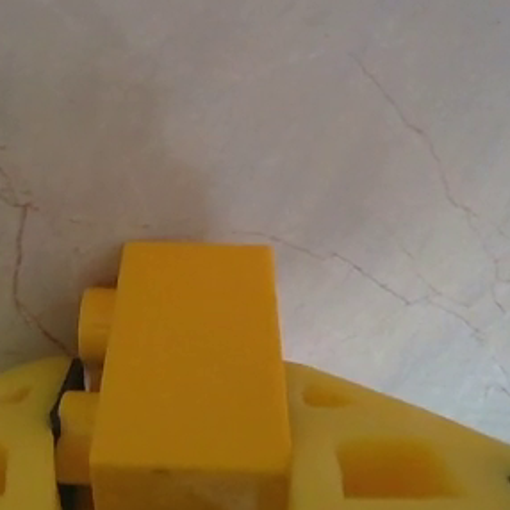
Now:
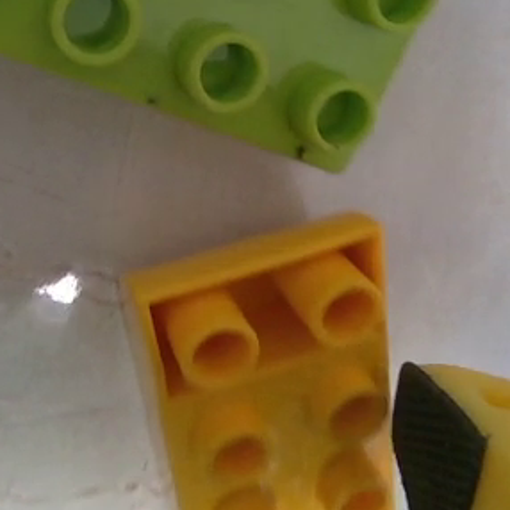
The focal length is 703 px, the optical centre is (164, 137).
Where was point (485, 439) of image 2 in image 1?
on the gripper
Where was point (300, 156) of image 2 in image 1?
moved
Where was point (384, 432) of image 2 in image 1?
moved
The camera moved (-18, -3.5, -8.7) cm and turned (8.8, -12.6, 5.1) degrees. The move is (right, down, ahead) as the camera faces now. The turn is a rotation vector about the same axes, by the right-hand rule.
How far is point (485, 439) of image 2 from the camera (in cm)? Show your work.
In image 1: it moves with the camera, so can't triangulate
Depth by eye ≈ 6.8 cm
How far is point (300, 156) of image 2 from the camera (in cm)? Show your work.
In image 1: it moved, so can't triangulate
Depth by eye ≈ 9.1 cm
